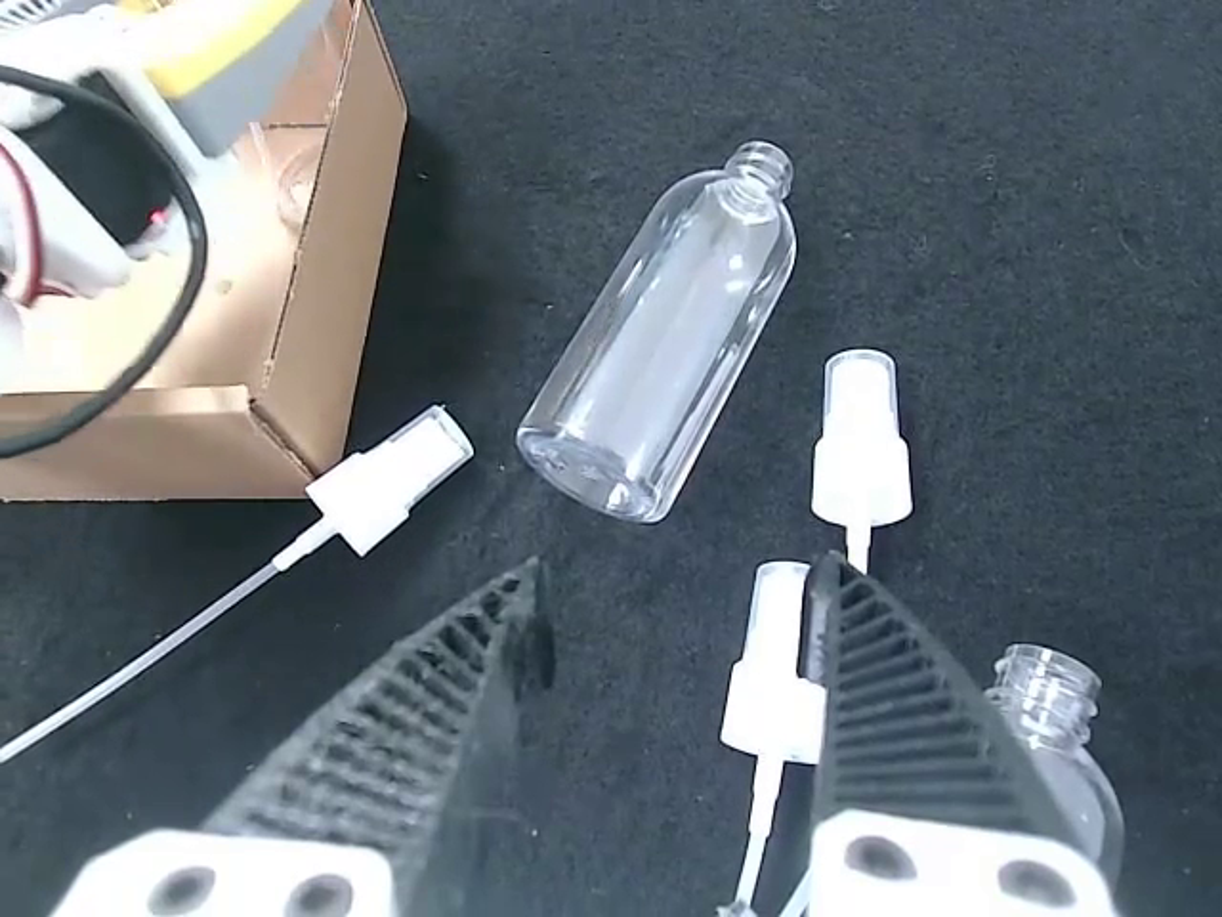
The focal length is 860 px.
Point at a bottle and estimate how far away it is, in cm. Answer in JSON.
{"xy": [617, 425], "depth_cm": 20.0}
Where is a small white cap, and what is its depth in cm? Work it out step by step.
Location: (367, 495)
Edge pixels: (331, 524), (454, 421)
Span in pixels = √((454 - 331)² + (524 - 421)²) = 160 px
Actual span ≈ 4.1 cm
Distance = focal length × actual span / span in pixels = 860 × 4.1 / 160 = 22.0 cm
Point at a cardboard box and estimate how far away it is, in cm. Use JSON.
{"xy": [239, 415], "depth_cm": 19.7}
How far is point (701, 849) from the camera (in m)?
0.19
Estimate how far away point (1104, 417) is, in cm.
21.7
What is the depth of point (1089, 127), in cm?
25.1
